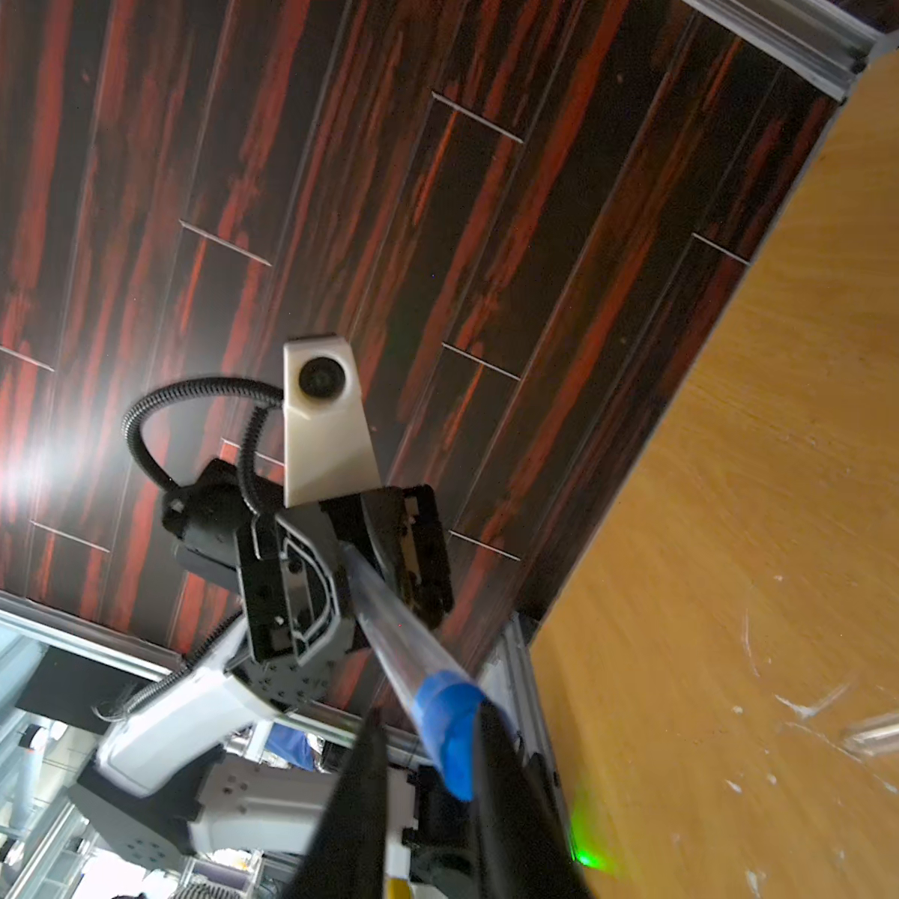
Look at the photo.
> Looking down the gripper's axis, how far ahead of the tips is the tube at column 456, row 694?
0.5 cm
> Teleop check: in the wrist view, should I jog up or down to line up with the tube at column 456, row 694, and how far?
0.3 cm up
